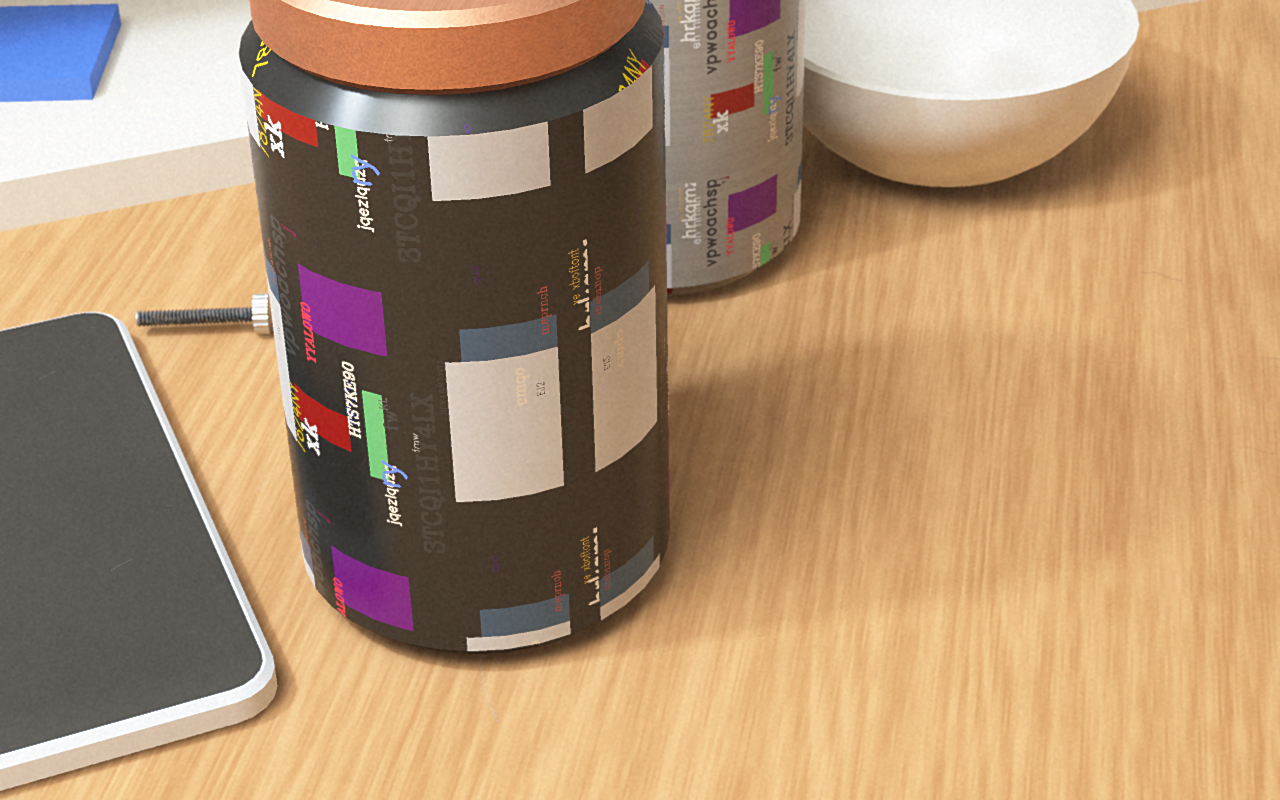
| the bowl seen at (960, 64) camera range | 63.5 cm |
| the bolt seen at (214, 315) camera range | 54.3 cm |
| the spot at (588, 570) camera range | 44.0 cm |
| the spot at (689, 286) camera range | 54.9 cm |
